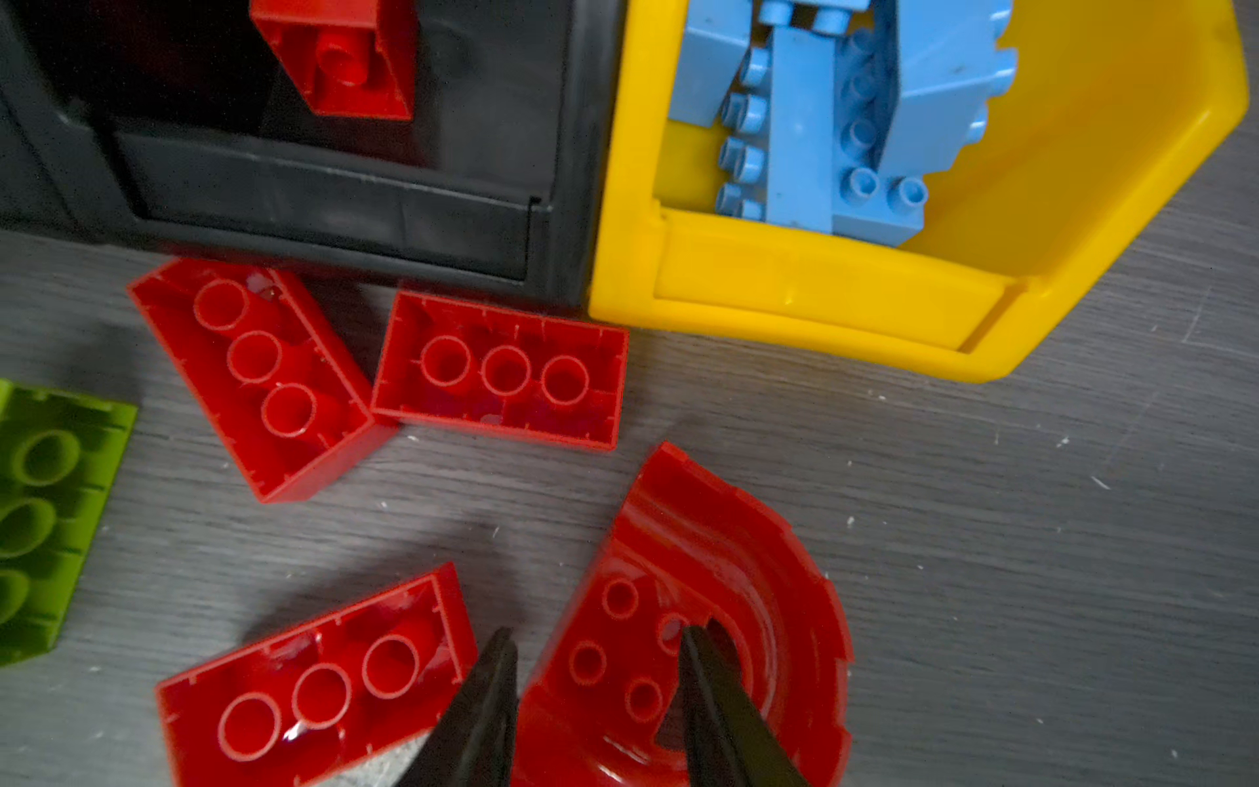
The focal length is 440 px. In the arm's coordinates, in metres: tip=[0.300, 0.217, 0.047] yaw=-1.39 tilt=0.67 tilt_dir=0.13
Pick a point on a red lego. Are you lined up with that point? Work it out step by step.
Red lego: at (277, 383)
Where the gripper would land if lowered straight down: (596, 634)
Offset right in the image ≈ -0.084 m
Offset up in the image ≈ 0.057 m
Image right, in the arm's axes = (cos(yaw), sin(yaw)) = (cos(-1.39), sin(-1.39)) = (0.180, -0.984)
Image up, in the arm's axes = (-sin(yaw), cos(yaw)) = (0.984, 0.180)
Move = offset right × image right + offset up × image up = -0.084 × (0.180, -0.984) + 0.057 × (0.984, 0.180) = (0.041, 0.093) m
Goal = tip + move = (0.300, 0.217) + (0.041, 0.093) = (0.341, 0.310) m
Distance to move = √(0.041² + 0.093²) = 0.102 m
Lined up (within 0.02 m)? 0.102 ≥ 0.02, so no
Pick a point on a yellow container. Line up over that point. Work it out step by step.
Yellow container: at (1130, 94)
Where the gripper would land if lowered straight down: (596, 634)
Offset right in the image ≈ 0.110 m
Offset up in the image ≈ 0.106 m
Image right, in the arm's axes = (cos(yaw), sin(yaw)) = (cos(-1.39), sin(-1.39)) = (0.180, -0.984)
Image up, in the arm's axes = (-sin(yaw), cos(yaw)) = (0.984, 0.180)
Move = offset right × image right + offset up × image up = 0.110 × (0.180, -0.984) + 0.106 × (0.984, 0.180) = (0.124, -0.089) m
Goal = tip + move = (0.300, 0.217) + (0.124, -0.089) = (0.424, 0.128) m
Distance to move = √(0.124² + (-0.089)²) = 0.153 m
Already lined up (within 0.02 m)? 0.153 ≥ 0.02, so no
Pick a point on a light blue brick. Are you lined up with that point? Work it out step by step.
Light blue brick: at (723, 25)
Where the gripper would land if lowered straight down: (596, 634)
Offset right in the image ≈ 0.036 m
Offset up in the image ≈ 0.152 m
Image right, in the arm's axes = (cos(yaw), sin(yaw)) = (cos(-1.39), sin(-1.39)) = (0.180, -0.984)
Image up, in the arm's axes = (-sin(yaw), cos(yaw)) = (0.984, 0.180)
Move = offset right × image right + offset up × image up = 0.036 × (0.180, -0.984) + 0.152 × (0.984, 0.180) = (0.156, -0.008) m
Goal = tip + move = (0.300, 0.217) + (0.156, -0.008) = (0.456, 0.209) m
Distance to move = √(0.156² + (-0.008)²) = 0.156 m
Lined up (within 0.02 m)? 0.156 ≥ 0.02, so no
